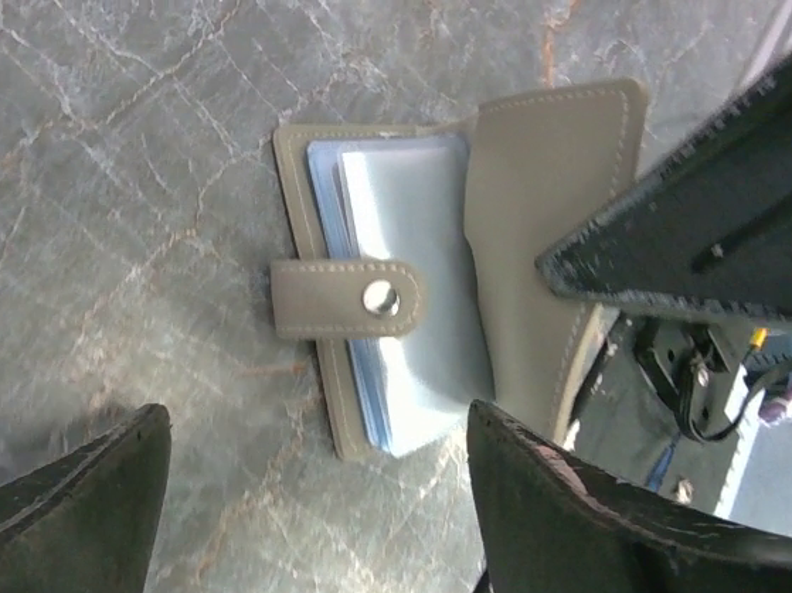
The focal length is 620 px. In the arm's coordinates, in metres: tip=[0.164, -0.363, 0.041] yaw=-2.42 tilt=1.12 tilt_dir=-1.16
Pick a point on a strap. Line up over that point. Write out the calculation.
Strap: at (323, 297)
Spot straight below the gripper: (258, 420)
Error right in the image ≈ 0.009 m
Error up in the image ≈ 0.032 m
Image right, in the arm's axes = (cos(yaw), sin(yaw)) = (cos(-2.42), sin(-2.42)) = (-0.751, -0.661)
Image up, in the arm's axes = (-sin(yaw), cos(yaw)) = (0.661, -0.751)
Move = error right × image right + error up × image up = 0.009 × (-0.751, -0.661) + 0.032 × (0.661, -0.751) = (0.014, -0.030) m
Goal = tip + move = (0.164, -0.363) + (0.014, -0.030) = (0.178, -0.393) m
Length of the move = √(0.014² + (-0.030)²) = 0.033 m
Lined up before the move (within 0.02 m)? 0.033 ≥ 0.02, so no
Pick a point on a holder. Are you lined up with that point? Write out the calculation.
Holder: at (422, 227)
Spot straight below the gripper: (258, 420)
Error right in the image ≈ 0.047 m
Error up in the image ≈ 0.059 m
Image right, in the arm's axes = (cos(yaw), sin(yaw)) = (cos(-2.42), sin(-2.42)) = (-0.751, -0.661)
Image up, in the arm's axes = (-sin(yaw), cos(yaw)) = (0.661, -0.751)
Move = error right × image right + error up × image up = 0.047 × (-0.751, -0.661) + 0.059 × (0.661, -0.751) = (0.004, -0.075) m
Goal = tip + move = (0.164, -0.363) + (0.004, -0.075) = (0.168, -0.438) m
Length of the move = √(0.004² + (-0.075)²) = 0.075 m
Lined up (within 0.02 m)? 0.075 ≥ 0.02, so no
